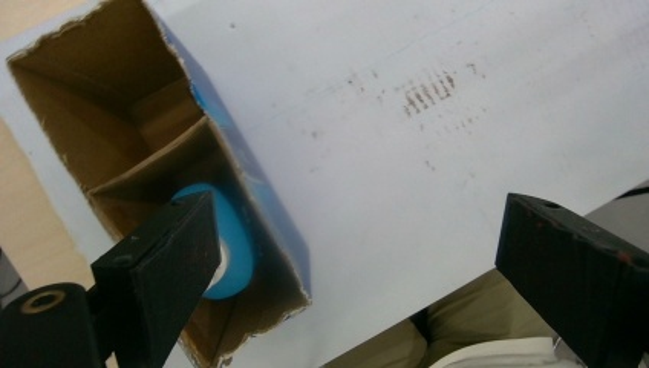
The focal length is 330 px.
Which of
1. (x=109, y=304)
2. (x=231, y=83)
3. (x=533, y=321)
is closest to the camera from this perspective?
(x=109, y=304)

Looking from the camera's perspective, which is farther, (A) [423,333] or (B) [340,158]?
(A) [423,333]

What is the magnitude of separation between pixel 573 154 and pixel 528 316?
10.38 inches

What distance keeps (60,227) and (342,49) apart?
0.386 meters

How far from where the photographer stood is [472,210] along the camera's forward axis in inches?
16.04

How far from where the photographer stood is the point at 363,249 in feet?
1.320

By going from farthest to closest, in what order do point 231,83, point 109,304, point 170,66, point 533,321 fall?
point 533,321 → point 231,83 → point 170,66 → point 109,304

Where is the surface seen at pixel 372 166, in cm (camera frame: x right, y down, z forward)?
(5.8, -2.2, 40.1)

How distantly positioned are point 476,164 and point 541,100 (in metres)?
0.115

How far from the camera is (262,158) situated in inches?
15.13

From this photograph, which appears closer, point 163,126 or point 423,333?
point 163,126

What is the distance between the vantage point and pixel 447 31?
0.400 metres

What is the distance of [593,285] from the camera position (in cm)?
6.6

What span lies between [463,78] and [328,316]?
331 mm

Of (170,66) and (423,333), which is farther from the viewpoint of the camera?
(423,333)

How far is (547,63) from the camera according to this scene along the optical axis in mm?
409

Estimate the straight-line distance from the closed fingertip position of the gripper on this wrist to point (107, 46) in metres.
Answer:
0.267

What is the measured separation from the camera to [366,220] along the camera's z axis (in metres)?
0.402

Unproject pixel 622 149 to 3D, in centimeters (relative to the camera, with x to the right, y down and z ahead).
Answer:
(38.2, -4.5, 42.4)

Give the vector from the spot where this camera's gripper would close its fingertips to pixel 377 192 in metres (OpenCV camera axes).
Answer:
(0.054, 0.002, 0.288)

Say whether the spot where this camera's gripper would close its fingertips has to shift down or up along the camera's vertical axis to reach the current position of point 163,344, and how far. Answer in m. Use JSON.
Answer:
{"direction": "down", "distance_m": 0.027}

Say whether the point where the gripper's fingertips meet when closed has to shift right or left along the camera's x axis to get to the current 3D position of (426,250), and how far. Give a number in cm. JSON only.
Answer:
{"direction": "right", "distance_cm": 11.5}

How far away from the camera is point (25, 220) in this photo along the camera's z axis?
376 mm

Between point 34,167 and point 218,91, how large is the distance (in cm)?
22.2

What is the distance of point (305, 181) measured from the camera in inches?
15.54

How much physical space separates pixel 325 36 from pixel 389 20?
0.261ft

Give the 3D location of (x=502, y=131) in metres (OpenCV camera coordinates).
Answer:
(0.219, -0.066, 0.407)
